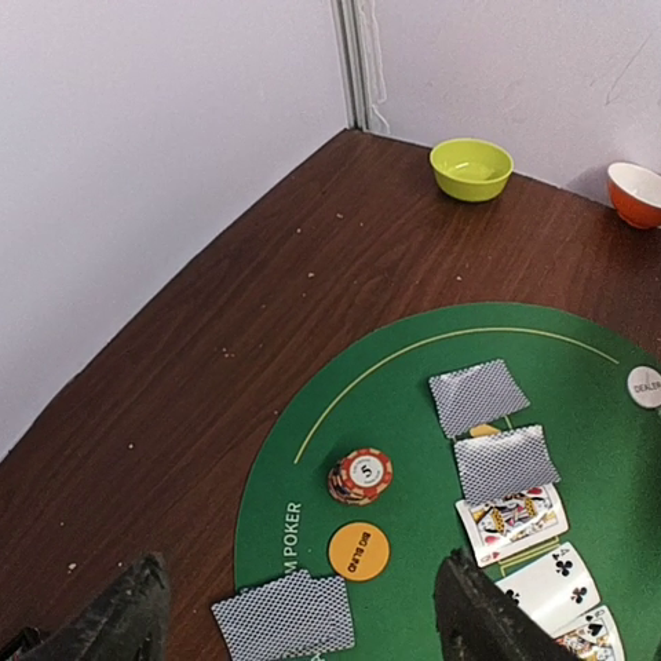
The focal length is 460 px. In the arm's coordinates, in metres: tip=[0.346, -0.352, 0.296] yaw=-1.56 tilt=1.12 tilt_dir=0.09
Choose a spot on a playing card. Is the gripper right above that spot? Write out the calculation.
Playing card: at (554, 588)
Where the gripper would land: (364, 636)
Error right in the image ≈ 0.154 m
Error up in the image ≈ 0.017 m
Image right, in the arm's axes = (cos(yaw), sin(yaw)) = (cos(-1.56), sin(-1.56)) = (0.011, -1.000)
Image up, in the arm's axes = (-sin(yaw), cos(yaw)) = (1.000, 0.011)
Move = error right * image right + error up * image up = 0.154 * (0.011, -1.000) + 0.017 * (1.000, 0.011) = (0.019, -0.154) m
Target = tip + move = (0.346, -0.352) + (0.019, -0.154) = (0.365, -0.506) m
Length of the move = sqrt(0.019^2 + (-0.154)^2) = 0.155 m
Lined up (within 0.02 m)? 0.155 >= 0.02, so no
